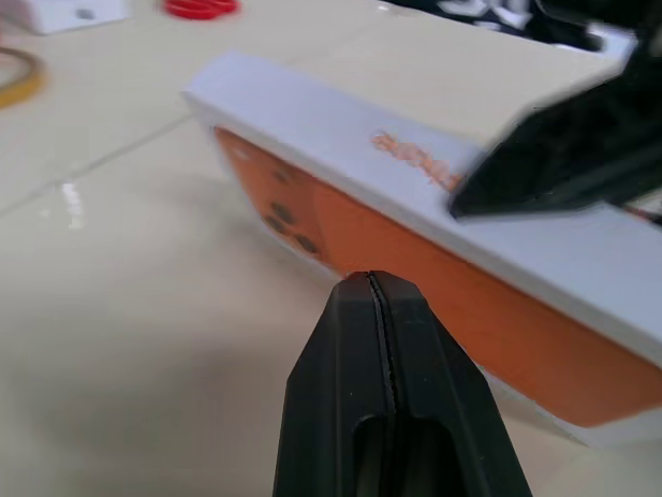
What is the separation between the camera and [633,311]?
9.8cm

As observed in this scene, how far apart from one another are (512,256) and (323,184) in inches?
2.48

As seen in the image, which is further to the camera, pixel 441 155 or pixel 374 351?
pixel 441 155

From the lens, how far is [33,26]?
1.288ft

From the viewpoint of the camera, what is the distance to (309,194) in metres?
0.154

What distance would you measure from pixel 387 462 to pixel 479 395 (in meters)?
0.016

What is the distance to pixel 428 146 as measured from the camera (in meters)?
0.127

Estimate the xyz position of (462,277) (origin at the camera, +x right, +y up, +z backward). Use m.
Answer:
(0.039, -0.009, -0.126)

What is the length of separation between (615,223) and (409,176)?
0.181 ft

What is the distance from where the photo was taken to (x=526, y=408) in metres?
0.167

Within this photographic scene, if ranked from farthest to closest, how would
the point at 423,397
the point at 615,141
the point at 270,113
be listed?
the point at 270,113 > the point at 615,141 > the point at 423,397

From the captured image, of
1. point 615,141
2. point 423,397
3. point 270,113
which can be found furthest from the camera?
point 270,113

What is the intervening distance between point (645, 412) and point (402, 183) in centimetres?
9.6

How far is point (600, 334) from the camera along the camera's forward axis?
0.348 ft

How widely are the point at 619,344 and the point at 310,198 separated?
10.3 cm

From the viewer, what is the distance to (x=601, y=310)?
10.0cm

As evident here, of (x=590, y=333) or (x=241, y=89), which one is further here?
(x=241, y=89)

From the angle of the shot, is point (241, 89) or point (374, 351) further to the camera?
point (241, 89)

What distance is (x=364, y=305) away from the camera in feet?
0.240

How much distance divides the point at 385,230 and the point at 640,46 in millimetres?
85

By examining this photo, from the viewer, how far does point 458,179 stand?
0.119m

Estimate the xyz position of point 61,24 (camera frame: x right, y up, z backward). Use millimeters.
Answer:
(-264, 221, -407)

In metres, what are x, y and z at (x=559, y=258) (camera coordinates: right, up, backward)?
(0.058, -0.002, -0.107)
